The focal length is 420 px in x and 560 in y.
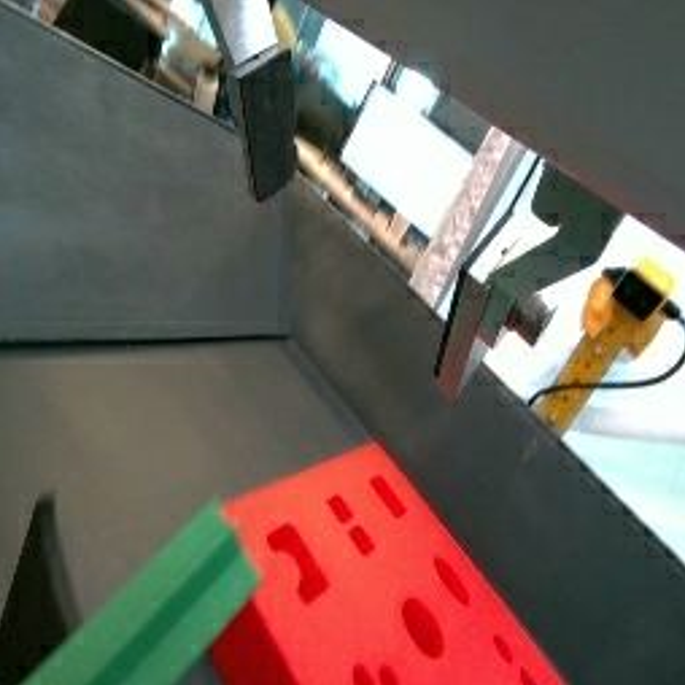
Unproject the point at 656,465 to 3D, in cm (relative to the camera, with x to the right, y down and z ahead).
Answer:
(38.0, 11.2, 51.2)

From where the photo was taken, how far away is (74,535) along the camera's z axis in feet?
0.822

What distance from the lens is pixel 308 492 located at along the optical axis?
1.062ft

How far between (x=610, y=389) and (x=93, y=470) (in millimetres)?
571

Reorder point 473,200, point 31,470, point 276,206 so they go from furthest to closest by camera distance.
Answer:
point 276,206
point 473,200
point 31,470

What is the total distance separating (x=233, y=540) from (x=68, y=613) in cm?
7.2

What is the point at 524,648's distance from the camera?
0.355 meters

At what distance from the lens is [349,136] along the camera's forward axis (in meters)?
2.427

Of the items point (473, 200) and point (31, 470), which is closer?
point (31, 470)

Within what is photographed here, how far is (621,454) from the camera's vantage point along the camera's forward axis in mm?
528

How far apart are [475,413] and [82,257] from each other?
0.438 metres

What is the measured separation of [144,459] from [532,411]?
418 millimetres

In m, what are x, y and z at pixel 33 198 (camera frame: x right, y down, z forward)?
(-0.249, -0.087, 0.331)

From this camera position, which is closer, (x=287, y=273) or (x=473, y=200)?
(x=473, y=200)

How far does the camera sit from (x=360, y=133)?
2.396 meters

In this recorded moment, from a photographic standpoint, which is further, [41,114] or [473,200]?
[473,200]

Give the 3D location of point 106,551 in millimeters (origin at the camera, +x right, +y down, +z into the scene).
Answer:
(-146, 97, 256)

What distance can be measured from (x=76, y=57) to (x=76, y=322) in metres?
0.183

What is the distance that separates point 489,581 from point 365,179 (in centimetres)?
205.8

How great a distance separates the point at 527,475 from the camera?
0.490 m

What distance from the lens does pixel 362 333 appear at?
1.896ft

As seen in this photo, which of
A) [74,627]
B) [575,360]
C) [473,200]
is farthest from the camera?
[473,200]

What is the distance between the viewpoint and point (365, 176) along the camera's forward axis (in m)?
2.346
